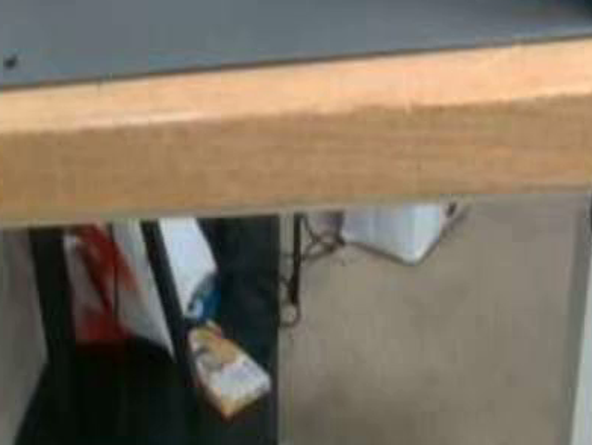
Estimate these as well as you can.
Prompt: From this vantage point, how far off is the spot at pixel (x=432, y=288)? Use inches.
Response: It's 63.7 in away.

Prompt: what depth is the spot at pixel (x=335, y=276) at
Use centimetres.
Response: Maybe 166.5 cm.

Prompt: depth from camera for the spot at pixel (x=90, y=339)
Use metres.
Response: Maybe 1.376 m.

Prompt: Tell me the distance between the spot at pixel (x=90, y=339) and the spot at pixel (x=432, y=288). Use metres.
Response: 0.724 m or so.

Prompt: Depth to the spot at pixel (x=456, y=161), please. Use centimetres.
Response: 19.8 cm from the camera.

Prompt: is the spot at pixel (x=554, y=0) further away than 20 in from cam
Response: No.

